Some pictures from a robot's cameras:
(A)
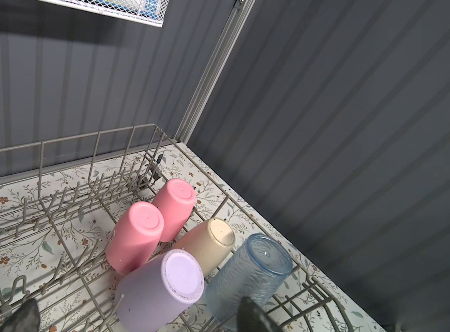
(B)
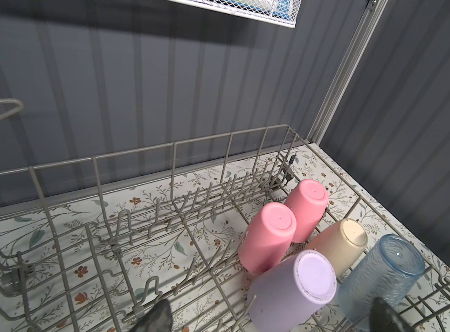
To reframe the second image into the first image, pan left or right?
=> right
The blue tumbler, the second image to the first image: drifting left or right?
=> left
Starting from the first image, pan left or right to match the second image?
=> left
